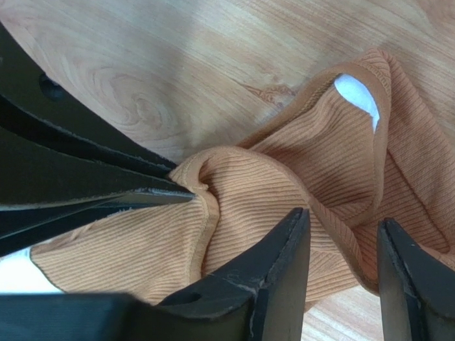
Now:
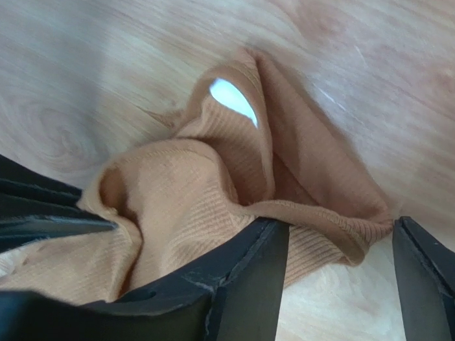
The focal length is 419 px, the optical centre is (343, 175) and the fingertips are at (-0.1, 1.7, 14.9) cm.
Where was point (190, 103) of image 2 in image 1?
[304, 90]
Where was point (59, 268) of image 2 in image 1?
[130, 236]
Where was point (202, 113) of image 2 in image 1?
[320, 106]
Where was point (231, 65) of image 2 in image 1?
[363, 65]
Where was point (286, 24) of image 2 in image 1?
[413, 9]
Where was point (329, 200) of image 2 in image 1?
[434, 201]
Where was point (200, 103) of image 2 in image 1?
[318, 94]
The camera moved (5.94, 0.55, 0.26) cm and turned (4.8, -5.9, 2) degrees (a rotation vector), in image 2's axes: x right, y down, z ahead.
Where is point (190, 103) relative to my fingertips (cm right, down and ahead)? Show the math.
Match in image 1: (304, 90)
Lens distortion: small
With the camera's turn undone = (304, 90) rotated by (-4.8, 5.9, -2) degrees = (345, 127)
Shift in x = 345 - 190 = 155 px
Pixels from centre = 345 - 343 = 2 px
Depth = (focal length · move right - pixels from centre · move ahead) / shift = (419 · 5.94 - 2 · 0.26) / 155 = (2488.86 - 0.52) / 155 = 2488.34 / 155 = 16.1 cm
Right of the camera = (x - centre x) · depth / focal length = (190 - 343) · 16.1 / 419 = -5.9 cm
Down from the camera = (y - centre y) · depth / focal length = (103 - 175) · 16.1 / 419 = -2.8 cm
From the fingertips = (right, down, depth) - fingertips = (-5.9, -2.8, 16.1) - (-0.1, 1.7, 14.9) = (-5.8, -4.5, 1.2) cm
Is that point where the fingertips would close? no
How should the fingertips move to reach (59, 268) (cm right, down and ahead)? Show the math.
Match in image 1: (130, 236)
Lens distortion: small
With the camera's turn undone = (130, 236) rotated by (-4.8, 5.9, -2) degrees = (182, 275)
Shift in x = 182 - 59 = 123 px
Pixels from centre = 182 - 343 = -161 px
Depth = (focal length · move right - pixels from centre · move ahead) / shift = (419 · 5.94 - (-161) · 0.26) / 123 = (2488.86 - (-41.86)) / 123 = 2530.72 / 123 = 20.6 cm
Right of the camera = (x - centre x) · depth / focal length = (59 - 343) · 20.6 / 419 = -14.0 cm
Down from the camera = (y - centre y) · depth / focal length = (268 - 175) · 20.6 / 419 = 4.6 cm
From the fingertips = (right, down, depth) - fingertips = (-14.0, 4.6, 20.6) - (-0.1, 1.7, 14.9) = (-13.9, 2.9, 5.7) cm
Is that point where the fingertips would close? no
